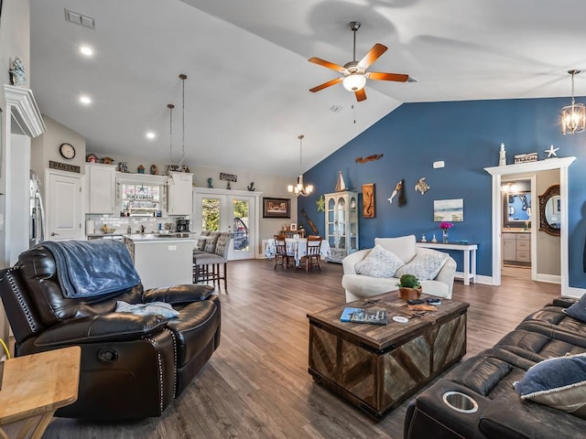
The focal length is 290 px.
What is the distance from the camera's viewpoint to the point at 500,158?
16.8 ft

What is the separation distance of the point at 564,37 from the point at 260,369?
423 cm

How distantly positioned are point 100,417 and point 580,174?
6421 mm

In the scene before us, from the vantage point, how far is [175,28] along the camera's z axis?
141 inches

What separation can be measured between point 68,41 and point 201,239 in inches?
133

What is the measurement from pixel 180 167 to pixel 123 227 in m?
1.93

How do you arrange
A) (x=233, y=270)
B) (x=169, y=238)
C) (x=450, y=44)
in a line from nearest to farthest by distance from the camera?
(x=450, y=44) < (x=169, y=238) < (x=233, y=270)

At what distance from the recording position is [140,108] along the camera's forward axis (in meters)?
5.16

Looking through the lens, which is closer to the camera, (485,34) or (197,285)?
(197,285)

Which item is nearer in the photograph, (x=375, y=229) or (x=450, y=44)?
(x=450, y=44)

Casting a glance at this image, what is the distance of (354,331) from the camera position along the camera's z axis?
176 cm

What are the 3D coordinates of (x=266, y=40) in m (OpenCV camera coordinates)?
(-0.37, -2.51, 4.00)

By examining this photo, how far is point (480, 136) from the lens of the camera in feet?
17.9

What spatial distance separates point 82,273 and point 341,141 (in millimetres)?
6909

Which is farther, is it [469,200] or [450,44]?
[469,200]

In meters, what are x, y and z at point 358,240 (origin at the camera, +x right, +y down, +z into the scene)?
(1.74, 0.55, 7.61)

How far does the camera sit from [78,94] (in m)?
4.61

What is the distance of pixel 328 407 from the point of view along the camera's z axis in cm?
179

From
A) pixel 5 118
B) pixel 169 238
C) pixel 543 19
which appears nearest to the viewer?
pixel 5 118

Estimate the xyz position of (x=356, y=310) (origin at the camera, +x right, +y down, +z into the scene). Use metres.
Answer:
(0.47, 0.67, 2.10)

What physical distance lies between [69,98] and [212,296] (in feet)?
14.9

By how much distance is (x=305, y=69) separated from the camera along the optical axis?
479cm

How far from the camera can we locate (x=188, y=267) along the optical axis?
13.1 feet
